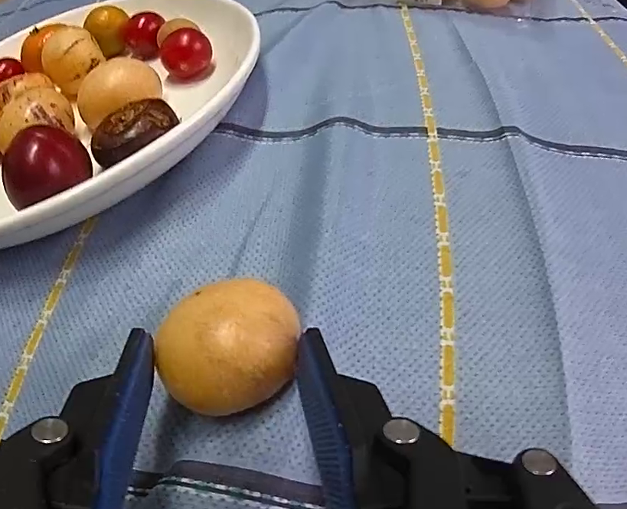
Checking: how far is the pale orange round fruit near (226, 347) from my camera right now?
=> 11.0 cm.
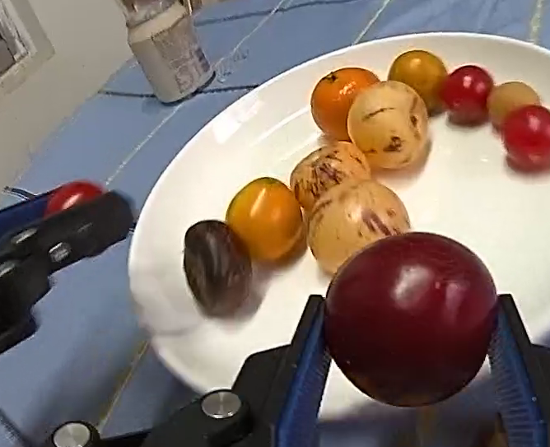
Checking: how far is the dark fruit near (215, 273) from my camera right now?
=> 22.4 cm.
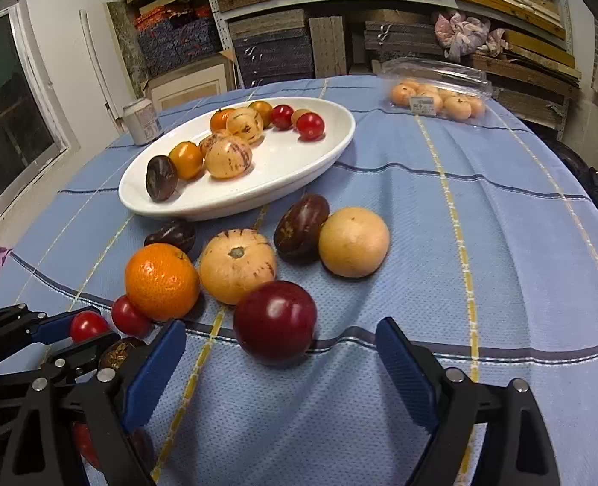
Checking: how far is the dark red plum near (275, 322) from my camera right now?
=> 10.6 cm.
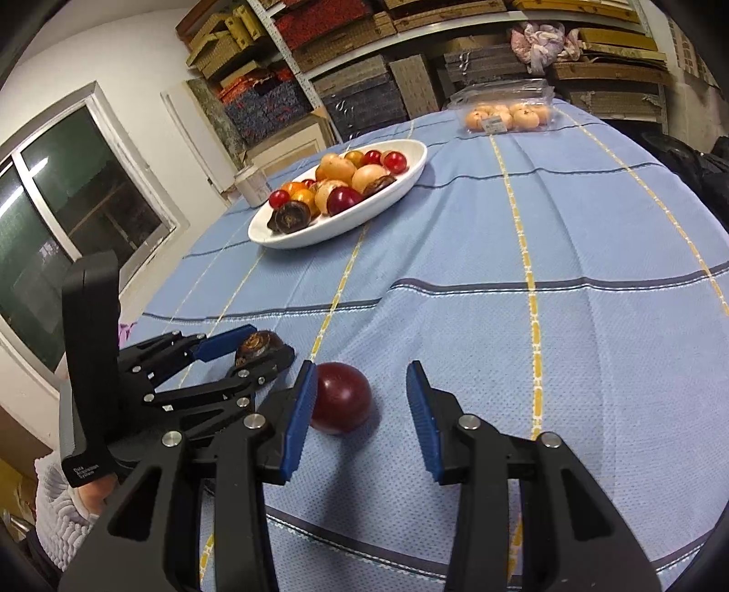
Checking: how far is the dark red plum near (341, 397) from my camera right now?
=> 12.9 cm.
